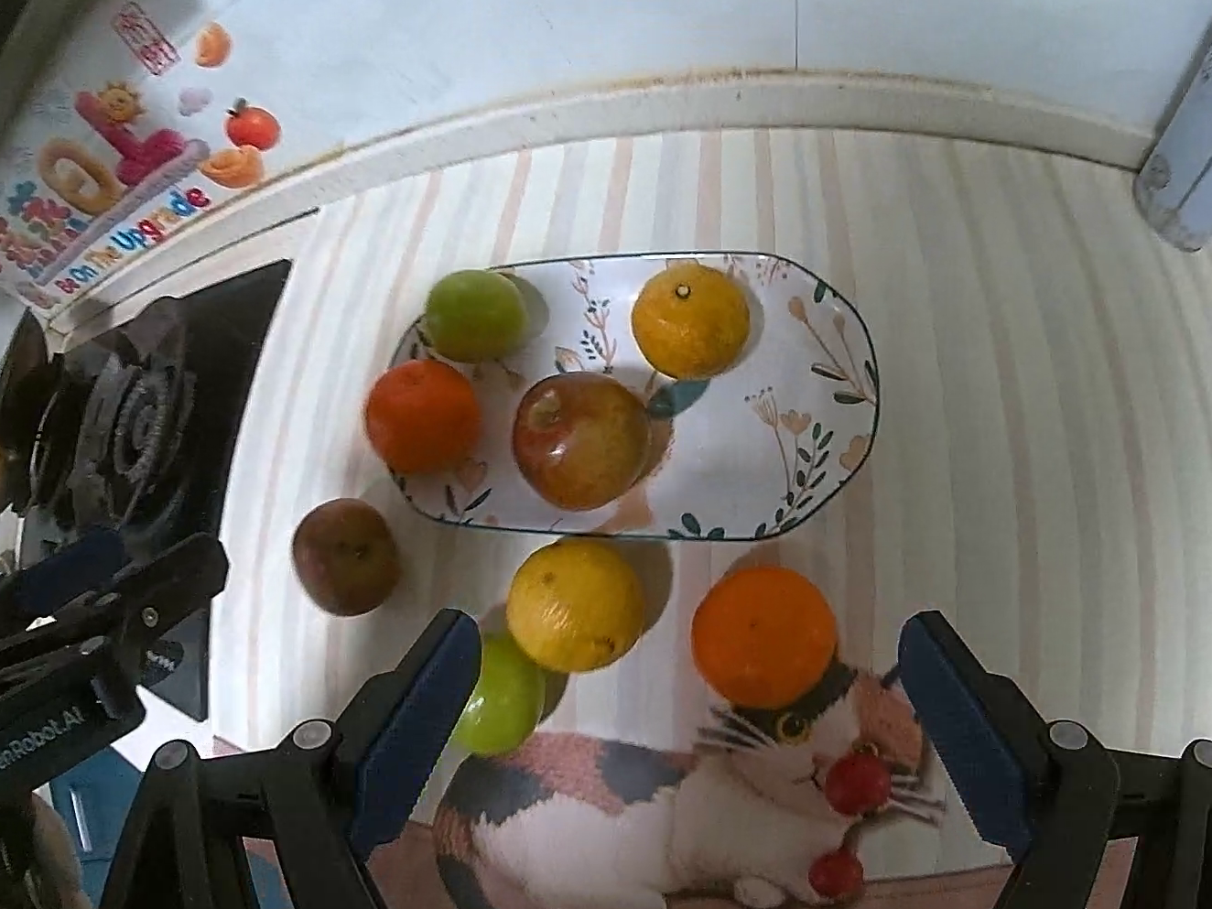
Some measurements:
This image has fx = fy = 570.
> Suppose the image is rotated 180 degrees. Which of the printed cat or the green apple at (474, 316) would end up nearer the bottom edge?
The green apple.
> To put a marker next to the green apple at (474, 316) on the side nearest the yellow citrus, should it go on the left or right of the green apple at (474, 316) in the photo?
Right.
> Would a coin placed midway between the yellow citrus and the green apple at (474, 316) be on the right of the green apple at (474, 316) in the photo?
Yes.
